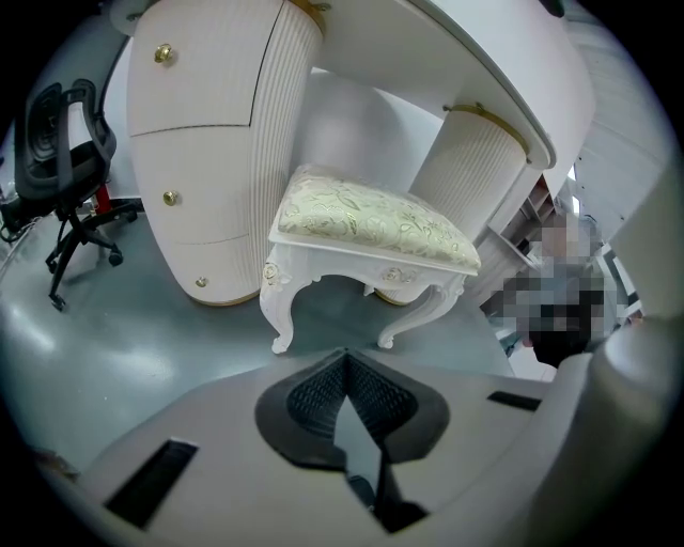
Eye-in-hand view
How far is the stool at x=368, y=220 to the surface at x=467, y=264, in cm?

Around 19.8 centimeters, point to point.

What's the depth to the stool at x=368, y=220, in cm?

Around 16.1 centimeters.

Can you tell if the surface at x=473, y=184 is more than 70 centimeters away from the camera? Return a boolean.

false

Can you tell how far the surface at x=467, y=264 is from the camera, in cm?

Depth: 22.9 centimeters.

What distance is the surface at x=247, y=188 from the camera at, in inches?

10.7 inches, roughly.

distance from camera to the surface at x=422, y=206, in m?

Somewhere near 0.279 meters.

